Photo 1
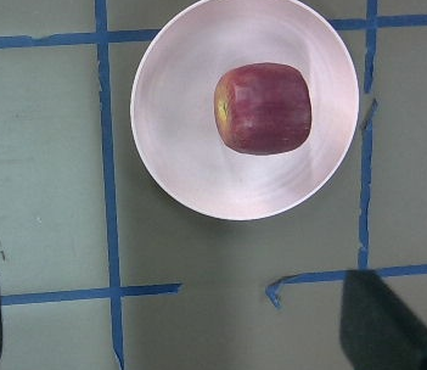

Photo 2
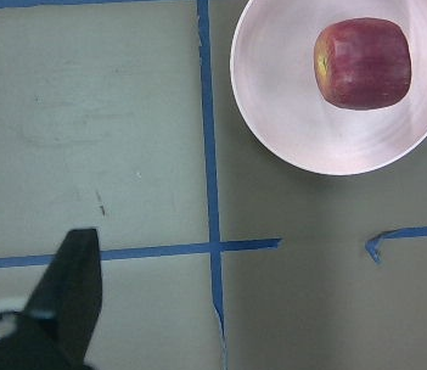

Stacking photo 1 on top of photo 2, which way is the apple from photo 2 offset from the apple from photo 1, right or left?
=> Right
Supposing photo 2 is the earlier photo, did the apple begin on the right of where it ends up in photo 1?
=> Yes
